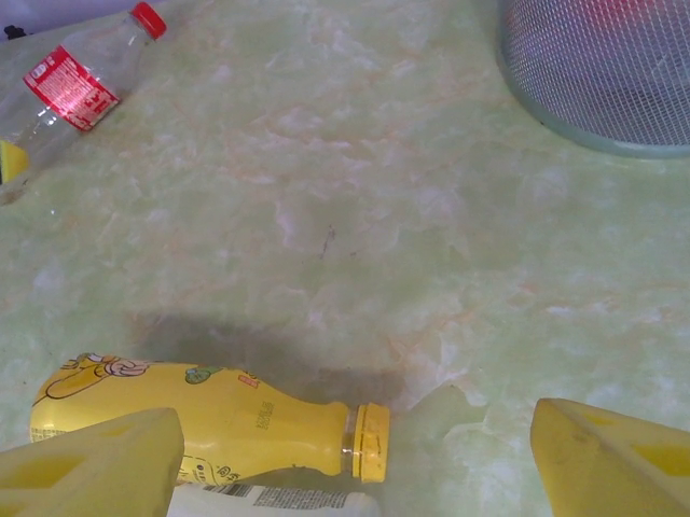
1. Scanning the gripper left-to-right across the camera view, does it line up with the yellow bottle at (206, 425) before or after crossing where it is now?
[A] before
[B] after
A
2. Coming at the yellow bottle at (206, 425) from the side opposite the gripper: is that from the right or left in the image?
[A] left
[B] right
A
